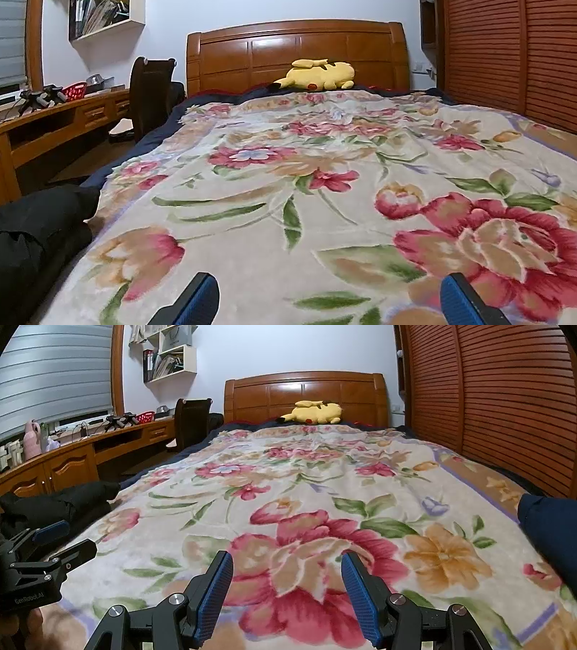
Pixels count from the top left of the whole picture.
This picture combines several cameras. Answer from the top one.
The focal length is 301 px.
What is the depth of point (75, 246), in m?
0.30
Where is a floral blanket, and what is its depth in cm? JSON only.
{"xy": [337, 186], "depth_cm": 49.1}
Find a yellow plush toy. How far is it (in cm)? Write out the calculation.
Position in the image: (317, 74)
Edge pixels: (285, 75), (355, 75)
Apparent size = 355 - 285 = 70 px
Physical size ≈ 38.2 cm
Distance from the camera = focal length · physical size / apparent size = 301 · 38.2 / 70 = 164.3 cm
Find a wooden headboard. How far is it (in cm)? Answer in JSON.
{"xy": [297, 50], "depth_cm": 167.5}
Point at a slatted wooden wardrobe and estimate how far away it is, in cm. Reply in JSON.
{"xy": [556, 16], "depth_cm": 67.0}
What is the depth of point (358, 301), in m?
0.25
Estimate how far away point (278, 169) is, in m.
0.57
